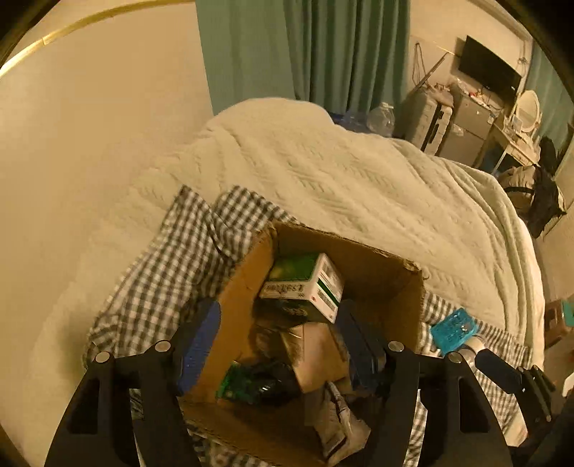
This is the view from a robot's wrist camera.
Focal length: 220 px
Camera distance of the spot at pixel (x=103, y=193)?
The depth is 33.5 cm.
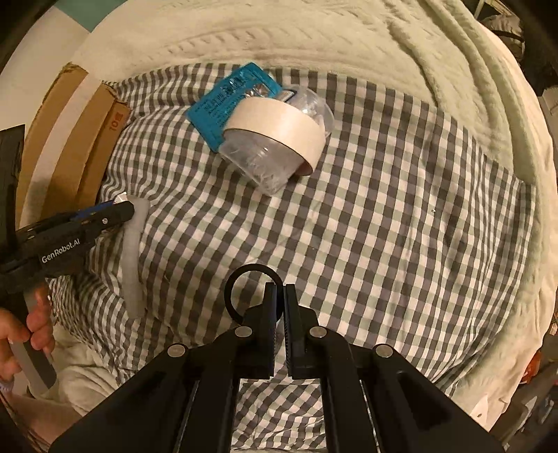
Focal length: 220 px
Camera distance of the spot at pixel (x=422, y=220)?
The depth is 16.0 cm.
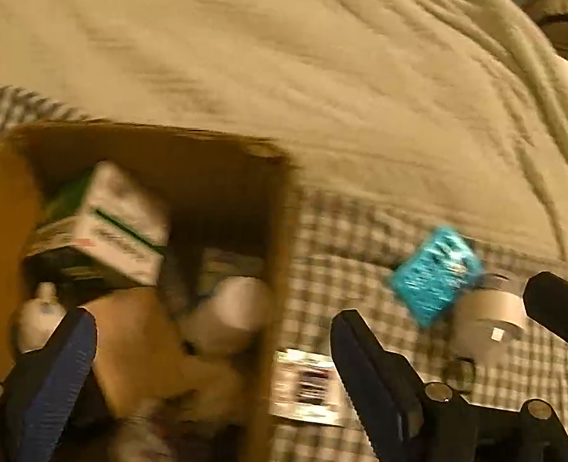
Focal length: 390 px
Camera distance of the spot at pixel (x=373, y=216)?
The depth is 36.5 cm.
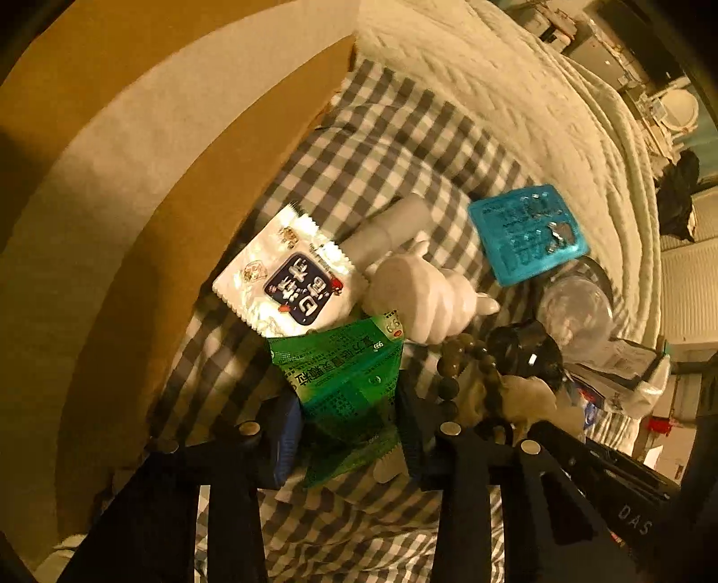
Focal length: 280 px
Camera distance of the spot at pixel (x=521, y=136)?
The depth is 17.7 cm.
